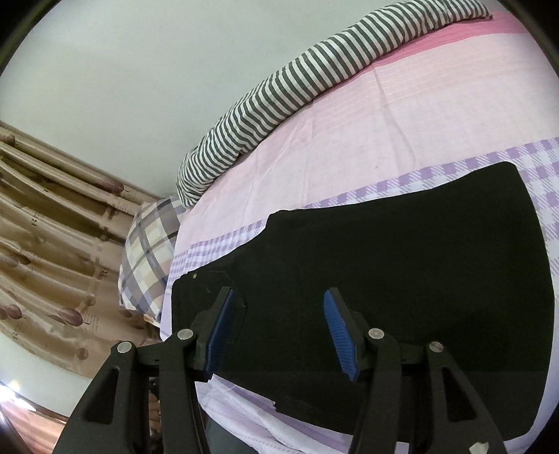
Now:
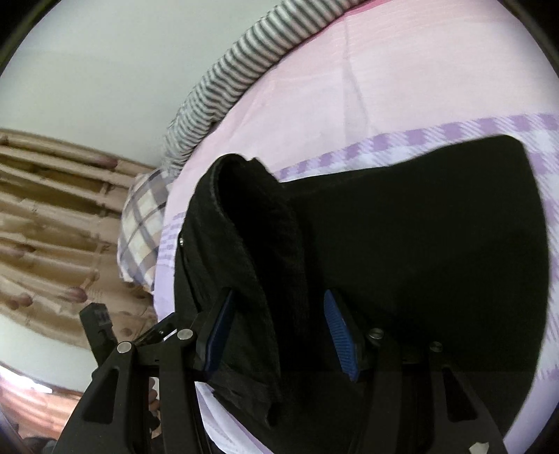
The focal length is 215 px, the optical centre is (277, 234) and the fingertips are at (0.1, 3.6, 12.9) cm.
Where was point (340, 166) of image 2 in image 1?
[374, 196]
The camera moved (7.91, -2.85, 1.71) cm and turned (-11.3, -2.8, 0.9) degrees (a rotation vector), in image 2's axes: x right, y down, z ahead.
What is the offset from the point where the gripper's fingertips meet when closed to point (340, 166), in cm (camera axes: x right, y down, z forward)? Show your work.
Match in image 1: (374, 196)
Lens distortion: too large to triangulate
Depth by eye ≈ 15.0 cm
Right of the camera ≈ 4.7 cm
Down from the camera ≈ -5.0 cm
From the fingertips = (right, down, depth) − fingertips = (4.7, -5.0, 15.0) − (0.1, 3.6, 12.9) = (4.6, -8.6, 2.1) cm
Would closing now pinch that exact spot? no
